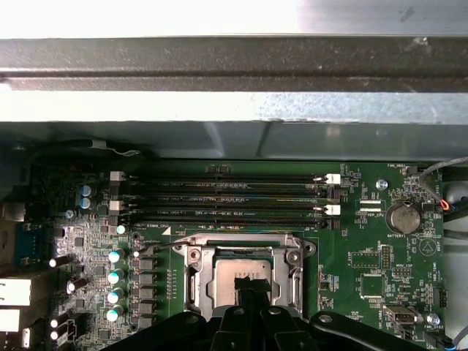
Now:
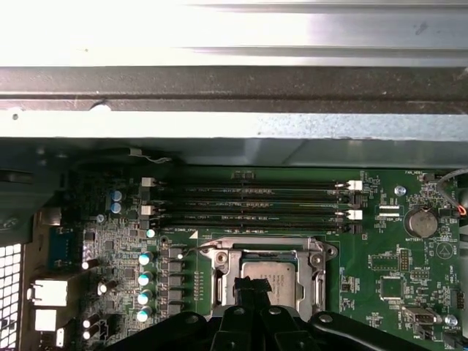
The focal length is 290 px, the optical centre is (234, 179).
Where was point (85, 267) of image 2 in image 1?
[53, 264]
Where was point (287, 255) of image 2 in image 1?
[263, 252]
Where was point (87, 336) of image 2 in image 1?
[55, 336]
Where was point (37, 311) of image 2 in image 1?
[1, 310]
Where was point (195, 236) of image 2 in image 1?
[168, 232]
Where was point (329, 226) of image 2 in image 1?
[307, 221]
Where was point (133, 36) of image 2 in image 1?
[106, 24]
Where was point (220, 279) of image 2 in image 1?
[193, 277]
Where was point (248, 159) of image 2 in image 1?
[221, 152]
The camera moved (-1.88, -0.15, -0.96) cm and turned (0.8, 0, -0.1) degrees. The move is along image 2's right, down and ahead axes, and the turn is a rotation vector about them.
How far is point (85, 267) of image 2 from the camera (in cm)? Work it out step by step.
Match in image 1: (53, 264)
Lens distortion: small
With the camera's turn undone = (53, 264) rotated by (-0.8, 0, 0.1) degrees = (52, 268)
Shift in x = 52 - 85 = -33 px
Pixels from centre = 52 - 234 = -182 px
Depth = (focal length * move right - pixels from centre * move ahead) / shift = (290 * (-1.88) - (-182) * (-0.96)) / (-33) = (-545.2 - 174.72) / (-33) = -719.92 / (-33) = 21.8 cm
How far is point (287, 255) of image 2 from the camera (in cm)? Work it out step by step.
Match in image 1: (263, 252)
Lens distortion: small
With the camera's turn undone = (263, 252) rotated by (-0.8, 0, 0.1) degrees = (263, 256)
Shift in x = 263 - 287 = -24 px
Pixels from centre = 263 - 234 = 29 px
Depth = (focal length * move right - pixels from centre * move ahead) / shift = (290 * (-1.88) - 29 * (-0.96)) / (-24) = (-545.2 - (-27.84)) / (-24) = -517.36 / (-24) = 21.6 cm
